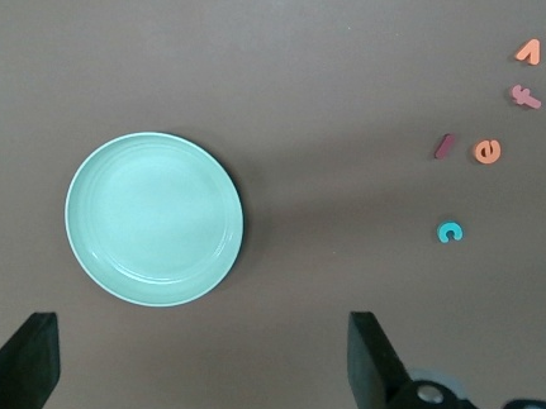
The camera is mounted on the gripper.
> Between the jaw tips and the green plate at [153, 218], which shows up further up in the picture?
The green plate at [153, 218].
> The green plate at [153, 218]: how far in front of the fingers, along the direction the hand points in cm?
Roughly 38.6 centimeters.
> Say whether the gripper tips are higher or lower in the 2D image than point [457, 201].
Lower.
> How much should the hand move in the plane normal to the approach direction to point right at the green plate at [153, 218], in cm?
Left 8.3 centimeters, then down 6.3 centimeters.
